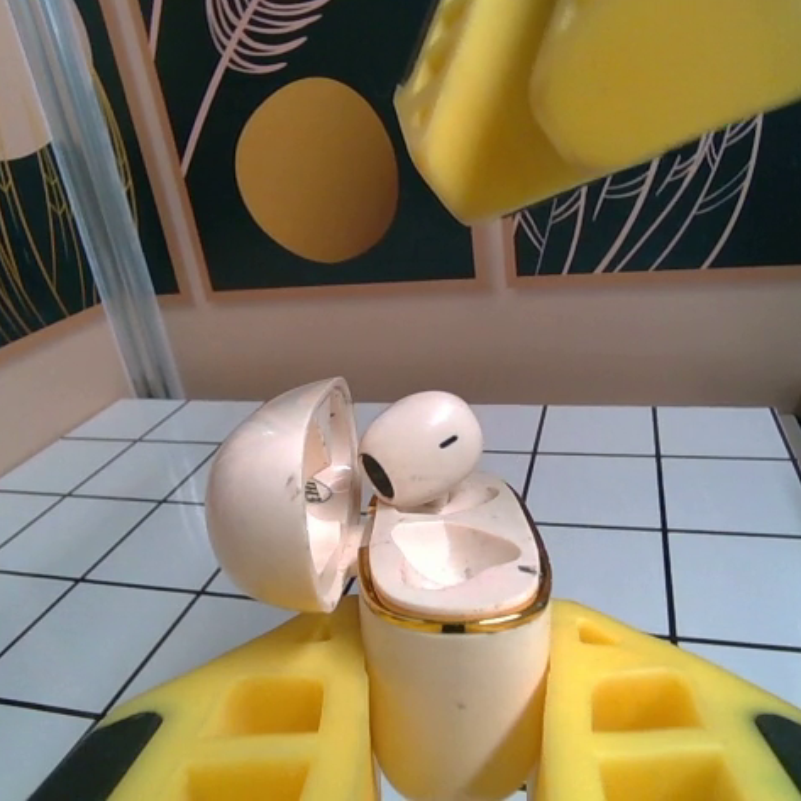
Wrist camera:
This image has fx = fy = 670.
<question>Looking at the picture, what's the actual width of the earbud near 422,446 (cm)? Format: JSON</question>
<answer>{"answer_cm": 1.8}</answer>
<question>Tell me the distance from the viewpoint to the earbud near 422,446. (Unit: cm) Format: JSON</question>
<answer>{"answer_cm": 9.2}</answer>
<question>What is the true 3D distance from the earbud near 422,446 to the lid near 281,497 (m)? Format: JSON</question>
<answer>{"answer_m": 0.029}</answer>
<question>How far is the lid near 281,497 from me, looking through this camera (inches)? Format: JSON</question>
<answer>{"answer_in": 2.6}</answer>
